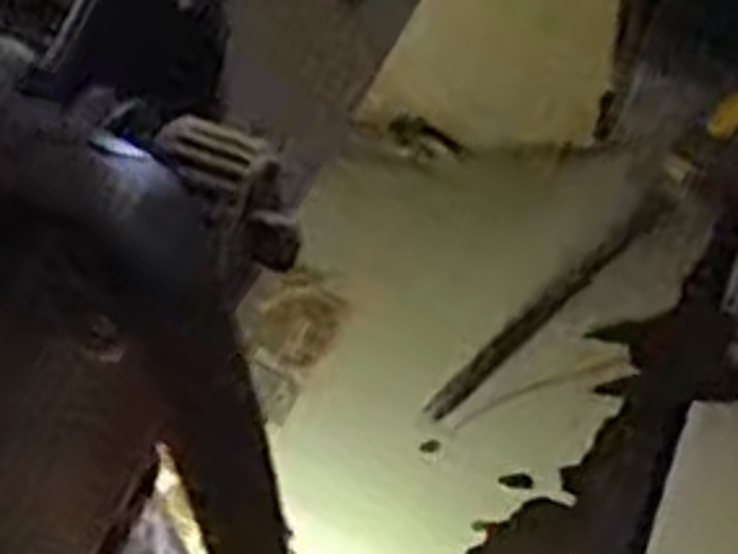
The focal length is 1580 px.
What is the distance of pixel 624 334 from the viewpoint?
382mm

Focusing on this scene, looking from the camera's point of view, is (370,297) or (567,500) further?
(370,297)

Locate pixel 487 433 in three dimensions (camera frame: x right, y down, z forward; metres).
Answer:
(0.027, 0.036, 0.366)

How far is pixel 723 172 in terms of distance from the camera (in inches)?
15.81

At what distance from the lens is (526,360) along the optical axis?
0.38m

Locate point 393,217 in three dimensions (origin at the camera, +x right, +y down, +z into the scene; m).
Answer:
(0.006, -0.015, 0.408)

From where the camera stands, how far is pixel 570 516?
1.163 ft

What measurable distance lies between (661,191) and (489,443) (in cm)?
8.2

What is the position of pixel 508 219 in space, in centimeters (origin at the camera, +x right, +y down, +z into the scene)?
(3.5, -1.4, 40.6)

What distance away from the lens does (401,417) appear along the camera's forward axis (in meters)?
0.37

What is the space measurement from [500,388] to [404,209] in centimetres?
6.2

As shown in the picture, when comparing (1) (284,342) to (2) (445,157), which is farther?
(2) (445,157)

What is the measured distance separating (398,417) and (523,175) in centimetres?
8.4

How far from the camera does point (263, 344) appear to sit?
386 mm

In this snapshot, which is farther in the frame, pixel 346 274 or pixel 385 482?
pixel 346 274

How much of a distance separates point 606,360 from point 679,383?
0.056ft

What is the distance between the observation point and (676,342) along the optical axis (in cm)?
37.9

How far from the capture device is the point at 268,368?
0.38 m

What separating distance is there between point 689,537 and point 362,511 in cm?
7.0

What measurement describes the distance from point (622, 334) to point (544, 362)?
0.02m

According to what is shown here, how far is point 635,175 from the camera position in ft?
1.33
